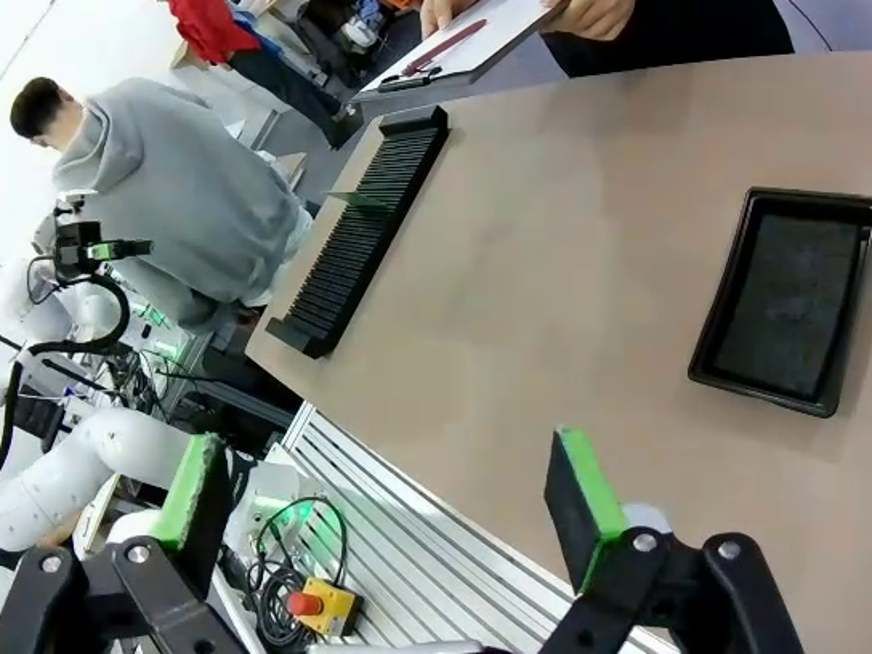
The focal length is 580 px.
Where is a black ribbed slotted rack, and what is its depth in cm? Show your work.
Pixel: (311, 329)
Opposite edges: (295, 346), (430, 108)
Size in the image = √((430 − 295)² + (346 − 108)²) = 274 px
Actual size ≈ 47.7 cm
Distance from the camera = focal length × actual size / size in the image = 580 × 47.7 / 274 = 101.0 cm
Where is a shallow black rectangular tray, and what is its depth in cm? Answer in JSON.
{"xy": [775, 340], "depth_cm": 39.3}
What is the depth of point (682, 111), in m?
0.594
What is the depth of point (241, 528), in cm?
98.5
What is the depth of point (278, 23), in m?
4.494
